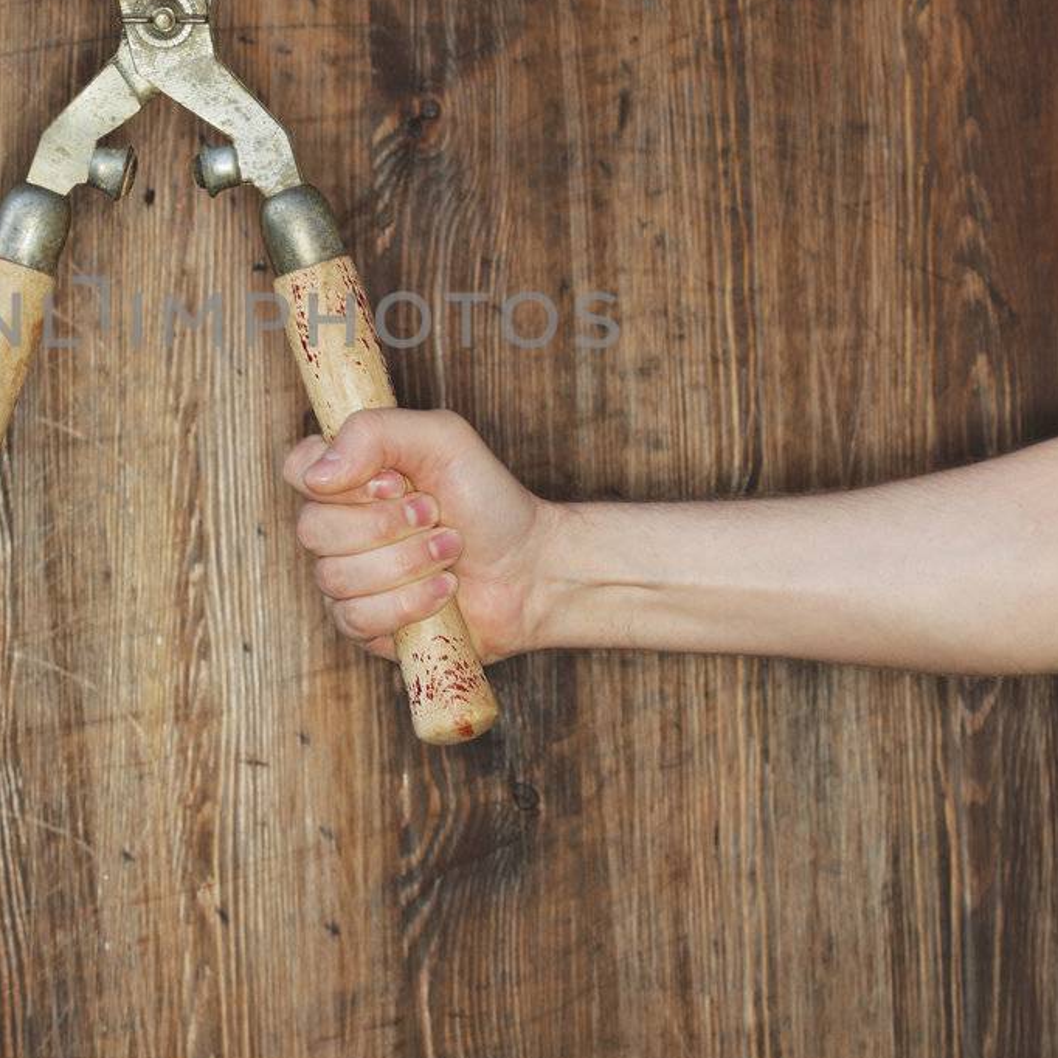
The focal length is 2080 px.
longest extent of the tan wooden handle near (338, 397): 182 millimeters.
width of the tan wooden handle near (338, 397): 29 millimeters.
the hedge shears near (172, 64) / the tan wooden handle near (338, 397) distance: 139 millimeters.
